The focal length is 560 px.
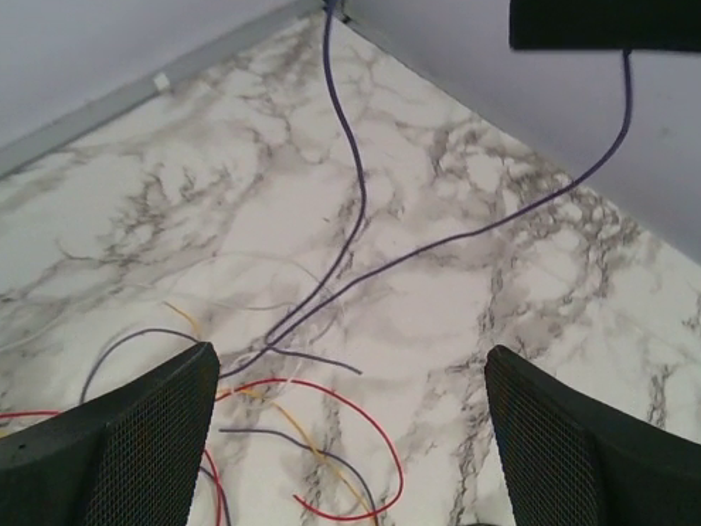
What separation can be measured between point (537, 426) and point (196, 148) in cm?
41.3

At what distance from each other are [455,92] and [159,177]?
0.402m

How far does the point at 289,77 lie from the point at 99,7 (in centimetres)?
17.9

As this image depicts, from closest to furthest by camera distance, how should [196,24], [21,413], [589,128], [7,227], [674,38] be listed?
[674,38]
[21,413]
[7,227]
[196,24]
[589,128]

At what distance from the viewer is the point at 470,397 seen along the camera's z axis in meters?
0.400

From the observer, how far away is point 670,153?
600 mm

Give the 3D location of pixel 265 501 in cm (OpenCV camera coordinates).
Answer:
(-5.0, 14.0, 31.9)

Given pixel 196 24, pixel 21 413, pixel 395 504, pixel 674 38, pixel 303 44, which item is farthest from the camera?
pixel 303 44

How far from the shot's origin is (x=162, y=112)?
1.564 ft

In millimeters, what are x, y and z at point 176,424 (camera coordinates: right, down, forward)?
(-37, 34, 115)

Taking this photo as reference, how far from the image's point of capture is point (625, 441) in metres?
0.081

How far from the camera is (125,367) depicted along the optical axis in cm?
34.2

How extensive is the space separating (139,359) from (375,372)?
0.158 meters

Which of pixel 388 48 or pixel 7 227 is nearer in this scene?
pixel 7 227

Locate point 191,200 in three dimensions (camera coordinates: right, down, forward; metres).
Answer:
(-0.122, -0.048, 0.432)

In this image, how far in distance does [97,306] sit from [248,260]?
0.109 meters

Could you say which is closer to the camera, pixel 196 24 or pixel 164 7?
pixel 164 7

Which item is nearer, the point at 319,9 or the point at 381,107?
the point at 381,107

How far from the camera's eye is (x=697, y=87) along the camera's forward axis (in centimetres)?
55.1

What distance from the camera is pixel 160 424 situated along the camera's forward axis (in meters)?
0.107

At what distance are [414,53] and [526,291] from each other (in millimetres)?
363

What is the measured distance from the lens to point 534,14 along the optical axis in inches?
4.87

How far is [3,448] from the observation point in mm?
80
